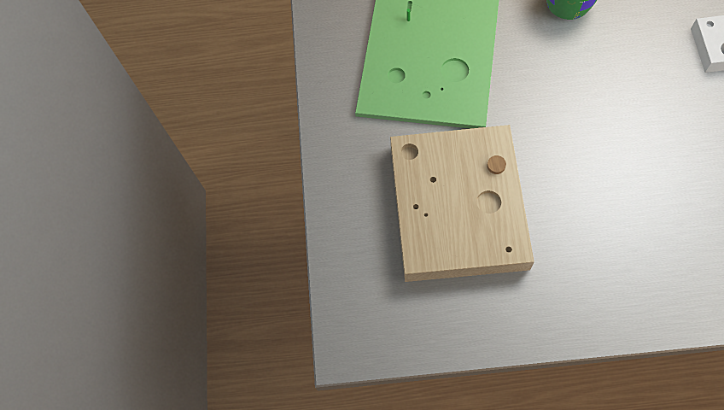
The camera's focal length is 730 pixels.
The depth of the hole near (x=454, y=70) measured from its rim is 5mm.
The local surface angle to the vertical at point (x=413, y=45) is 90°.
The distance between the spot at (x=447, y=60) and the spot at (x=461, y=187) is 195mm.
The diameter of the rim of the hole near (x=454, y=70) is 37mm.
